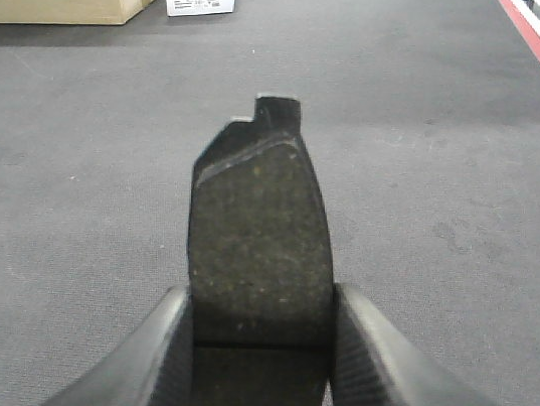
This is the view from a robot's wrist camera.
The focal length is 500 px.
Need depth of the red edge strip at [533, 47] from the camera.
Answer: about 31.8 inches
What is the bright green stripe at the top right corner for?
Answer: The stripe is red, not green.
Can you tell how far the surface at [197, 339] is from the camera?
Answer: about 4.8 inches
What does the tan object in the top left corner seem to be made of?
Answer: It seems to be made of cardboard.
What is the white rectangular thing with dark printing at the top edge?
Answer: It looks like a printed label or a labelled package, partly cut off by the edge of the photo.
